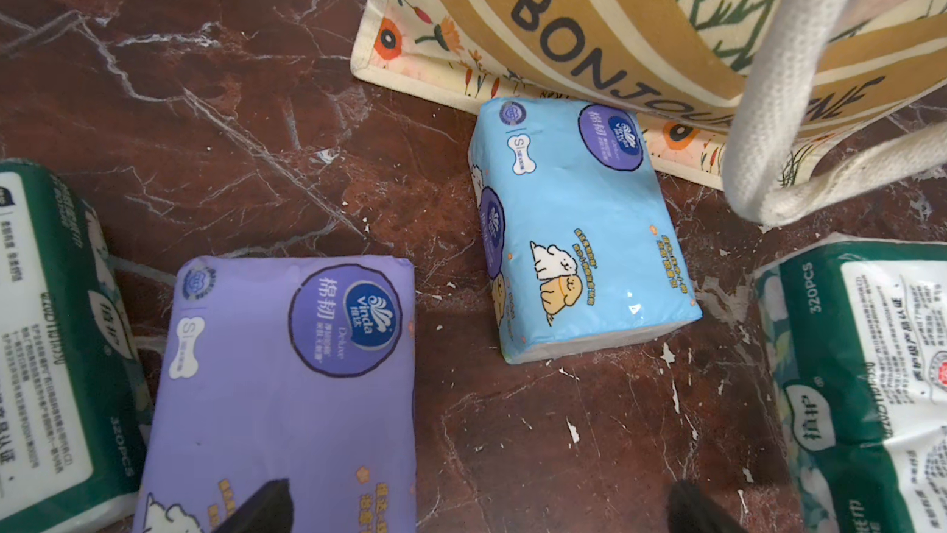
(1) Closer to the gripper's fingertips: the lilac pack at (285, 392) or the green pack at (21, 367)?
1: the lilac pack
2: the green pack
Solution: 1
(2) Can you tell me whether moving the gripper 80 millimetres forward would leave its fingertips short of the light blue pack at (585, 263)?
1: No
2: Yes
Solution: 2
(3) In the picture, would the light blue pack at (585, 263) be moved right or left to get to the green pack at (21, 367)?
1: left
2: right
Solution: 1
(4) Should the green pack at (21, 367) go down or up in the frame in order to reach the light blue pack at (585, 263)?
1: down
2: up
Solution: 2
